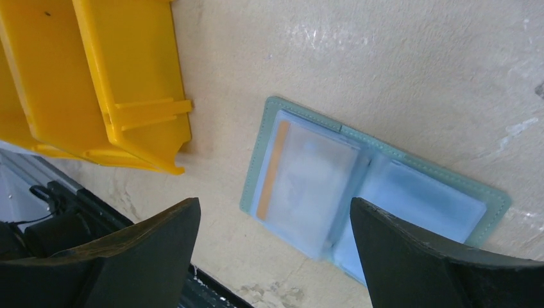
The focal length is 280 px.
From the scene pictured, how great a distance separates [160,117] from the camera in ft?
0.708

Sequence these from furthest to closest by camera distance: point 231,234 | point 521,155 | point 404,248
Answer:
point 231,234 > point 521,155 > point 404,248

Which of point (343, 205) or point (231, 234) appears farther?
point (231, 234)

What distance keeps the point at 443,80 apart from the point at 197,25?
181 millimetres

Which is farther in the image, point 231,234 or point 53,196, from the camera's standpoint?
point 53,196

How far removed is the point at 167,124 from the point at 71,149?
0.363ft

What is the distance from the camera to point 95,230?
0.387 metres

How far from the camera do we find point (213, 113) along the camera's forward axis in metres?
0.238

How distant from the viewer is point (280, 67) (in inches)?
7.71

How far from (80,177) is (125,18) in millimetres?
301

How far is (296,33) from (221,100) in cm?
8.3

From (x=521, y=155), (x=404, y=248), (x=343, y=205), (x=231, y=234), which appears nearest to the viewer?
(x=404, y=248)

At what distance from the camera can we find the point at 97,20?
17.3 centimetres

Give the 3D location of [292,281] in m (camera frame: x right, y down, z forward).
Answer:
(0.013, 0.110, 0.247)

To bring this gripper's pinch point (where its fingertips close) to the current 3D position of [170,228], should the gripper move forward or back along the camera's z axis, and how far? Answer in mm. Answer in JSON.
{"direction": "back", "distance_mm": 40}

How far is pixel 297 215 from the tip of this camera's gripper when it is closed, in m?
0.065

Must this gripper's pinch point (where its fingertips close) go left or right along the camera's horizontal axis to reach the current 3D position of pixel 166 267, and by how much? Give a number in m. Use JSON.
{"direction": "left", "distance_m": 0.040}

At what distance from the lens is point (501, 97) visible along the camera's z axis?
14.0cm

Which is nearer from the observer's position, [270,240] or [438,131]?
[438,131]

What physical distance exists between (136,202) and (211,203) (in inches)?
5.06

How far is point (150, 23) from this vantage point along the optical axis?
8.30 inches

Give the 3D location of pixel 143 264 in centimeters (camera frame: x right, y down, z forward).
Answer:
(-4.2, 3.3, 8.7)

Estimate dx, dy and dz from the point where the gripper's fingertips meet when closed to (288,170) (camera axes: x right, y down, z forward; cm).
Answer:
(1.0, -1.7, 5.6)

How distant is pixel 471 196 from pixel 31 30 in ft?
1.138

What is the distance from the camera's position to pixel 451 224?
6.20 inches

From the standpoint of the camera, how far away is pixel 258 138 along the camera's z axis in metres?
0.221

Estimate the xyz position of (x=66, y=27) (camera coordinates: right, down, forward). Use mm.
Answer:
(-192, -118, 250)
